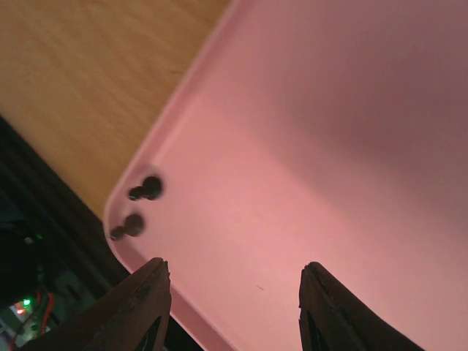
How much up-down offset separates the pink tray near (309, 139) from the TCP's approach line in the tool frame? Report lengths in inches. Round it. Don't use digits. Up: one inch.
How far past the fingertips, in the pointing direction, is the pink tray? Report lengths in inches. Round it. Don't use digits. Three inches.
